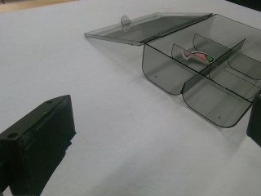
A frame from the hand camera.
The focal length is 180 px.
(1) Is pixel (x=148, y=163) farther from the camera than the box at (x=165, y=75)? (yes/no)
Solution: no
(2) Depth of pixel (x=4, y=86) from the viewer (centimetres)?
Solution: ~19.5cm
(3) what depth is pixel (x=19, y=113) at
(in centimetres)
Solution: ~17.1cm
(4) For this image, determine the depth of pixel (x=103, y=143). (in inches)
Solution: ~6.1in
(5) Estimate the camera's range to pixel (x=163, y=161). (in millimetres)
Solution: ~146mm
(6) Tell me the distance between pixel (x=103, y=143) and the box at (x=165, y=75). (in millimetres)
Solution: ~97mm
